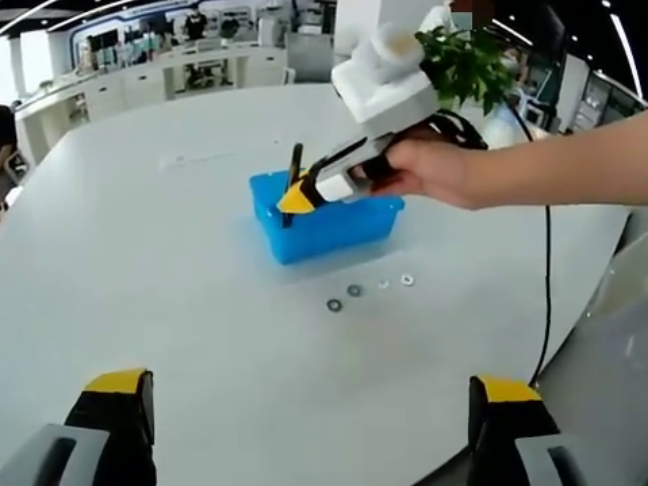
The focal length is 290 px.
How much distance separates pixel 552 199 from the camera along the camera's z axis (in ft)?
0.579

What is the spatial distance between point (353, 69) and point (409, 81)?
0.043 meters

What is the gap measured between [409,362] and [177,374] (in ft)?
0.706

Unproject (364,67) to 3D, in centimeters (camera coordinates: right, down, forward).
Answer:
(3.1, -12.7, 17.8)

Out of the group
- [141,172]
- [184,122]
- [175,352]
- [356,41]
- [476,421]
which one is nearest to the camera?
[476,421]

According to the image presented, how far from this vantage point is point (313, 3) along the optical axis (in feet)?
13.026

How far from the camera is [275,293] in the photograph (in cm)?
29.5

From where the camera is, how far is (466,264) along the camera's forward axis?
349 mm

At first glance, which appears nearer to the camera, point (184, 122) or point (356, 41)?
point (184, 122)

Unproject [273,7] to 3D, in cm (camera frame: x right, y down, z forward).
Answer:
(-87.1, -430.1, 384.6)

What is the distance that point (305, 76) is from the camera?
216.6 cm

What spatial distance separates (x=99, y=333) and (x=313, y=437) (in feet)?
0.786

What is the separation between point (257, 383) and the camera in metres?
0.221

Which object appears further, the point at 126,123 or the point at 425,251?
the point at 126,123

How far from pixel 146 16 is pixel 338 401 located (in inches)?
214.96

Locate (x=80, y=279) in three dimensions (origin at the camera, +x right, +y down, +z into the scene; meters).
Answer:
(-0.312, 0.050, 0.266)

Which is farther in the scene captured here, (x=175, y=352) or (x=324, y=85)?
(x=324, y=85)

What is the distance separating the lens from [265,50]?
2048 mm

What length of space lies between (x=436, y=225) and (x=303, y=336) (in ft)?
0.859

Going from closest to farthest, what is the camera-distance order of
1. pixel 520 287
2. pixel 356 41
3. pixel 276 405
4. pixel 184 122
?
pixel 276 405 < pixel 520 287 < pixel 184 122 < pixel 356 41

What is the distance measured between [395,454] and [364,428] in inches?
1.43

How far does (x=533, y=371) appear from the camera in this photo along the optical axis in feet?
0.763

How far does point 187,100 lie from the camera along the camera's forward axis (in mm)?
818
